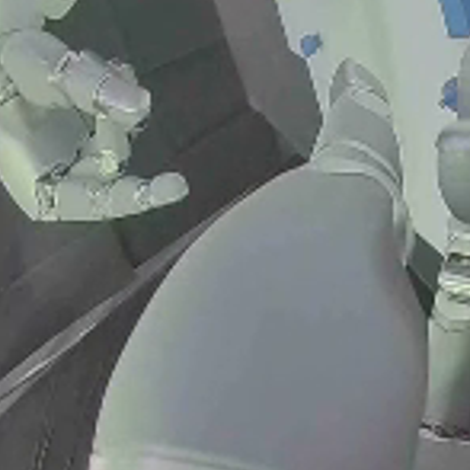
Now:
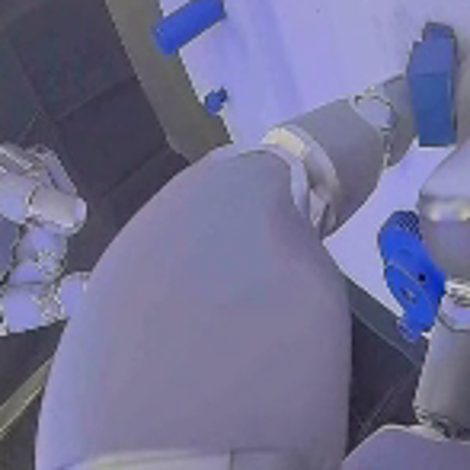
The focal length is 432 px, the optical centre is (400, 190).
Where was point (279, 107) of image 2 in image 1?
[370, 47]
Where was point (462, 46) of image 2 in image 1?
out of view
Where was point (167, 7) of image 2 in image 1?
out of view
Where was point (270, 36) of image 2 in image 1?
out of view
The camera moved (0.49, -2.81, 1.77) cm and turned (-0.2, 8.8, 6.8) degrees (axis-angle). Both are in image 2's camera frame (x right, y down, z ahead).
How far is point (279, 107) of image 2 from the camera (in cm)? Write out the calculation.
Match in image 1: (370, 47)
Lens distortion: too large to triangulate
Depth: about 23.7 cm
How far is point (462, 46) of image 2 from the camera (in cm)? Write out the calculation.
Match in image 1: out of view, so can't triangulate
Depth: about 12.5 cm
